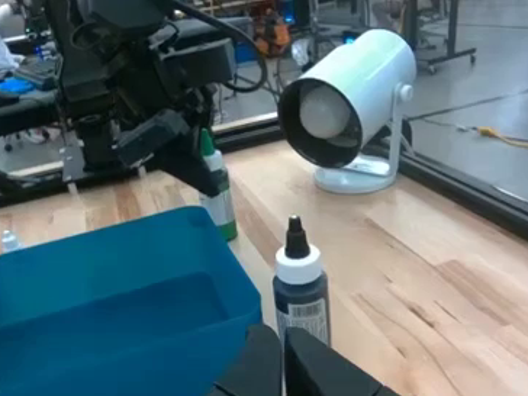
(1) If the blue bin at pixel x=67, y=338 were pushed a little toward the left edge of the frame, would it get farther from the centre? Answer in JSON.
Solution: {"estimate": "yes"}
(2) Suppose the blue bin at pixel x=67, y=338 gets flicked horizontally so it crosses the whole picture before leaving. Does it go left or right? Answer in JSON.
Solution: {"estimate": "right"}
